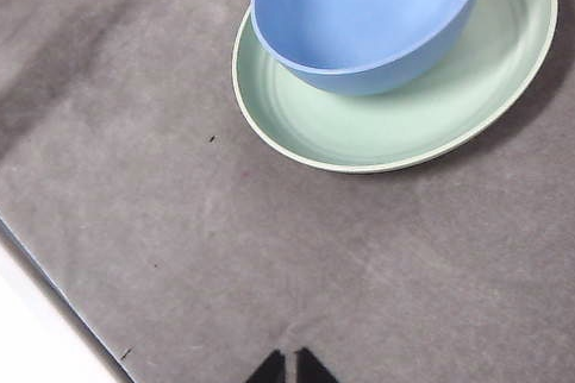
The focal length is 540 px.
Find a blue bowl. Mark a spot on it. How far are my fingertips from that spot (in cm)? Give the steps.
Where the fingertips would meet: pixel (292, 367), depth ≈ 12.3 cm
Blue bowl: pixel (356, 25), depth ≈ 35.9 cm
Forward = object depth - fingertip depth = 35.9 - 12.3 = 23.6 cm
Right of the fingertips ≈ 4.5 cm
Down from the fingertips ≈ -17.2 cm
Total distance = sqrt(forward^2 + right^2 + down^2) = sqrt(23.6^2 + 4.5^2 + (-17.2)^2) = 29.5 cm
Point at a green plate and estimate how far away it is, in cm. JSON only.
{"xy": [406, 126], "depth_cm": 32.3}
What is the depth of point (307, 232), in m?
0.327
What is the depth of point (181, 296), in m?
0.341
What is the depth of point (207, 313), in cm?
33.1
